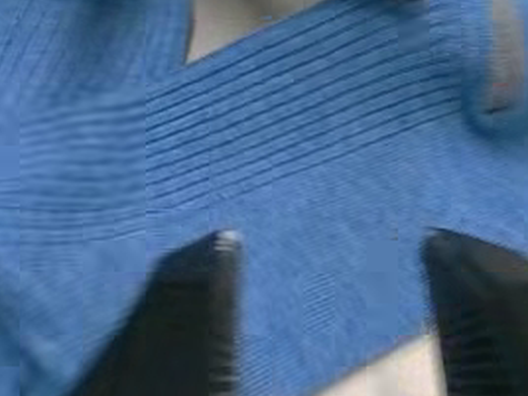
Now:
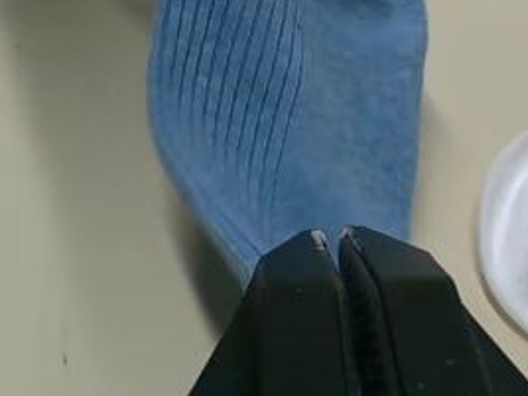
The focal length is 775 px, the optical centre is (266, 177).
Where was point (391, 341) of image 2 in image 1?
on the gripper
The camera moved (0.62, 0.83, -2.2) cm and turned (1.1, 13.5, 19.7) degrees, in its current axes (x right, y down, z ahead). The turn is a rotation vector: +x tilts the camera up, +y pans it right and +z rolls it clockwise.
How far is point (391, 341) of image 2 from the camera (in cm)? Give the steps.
Match in image 1: it moves with the camera, so can't triangulate
Depth by eye: about 6.9 cm
